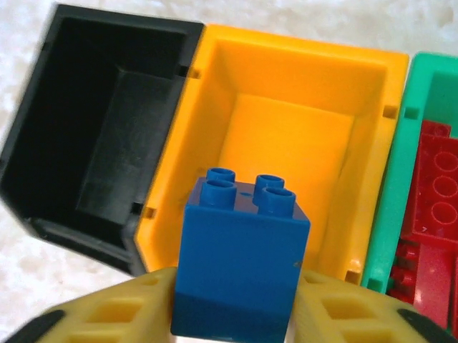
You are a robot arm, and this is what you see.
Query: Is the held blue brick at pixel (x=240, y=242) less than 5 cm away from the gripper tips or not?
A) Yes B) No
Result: A
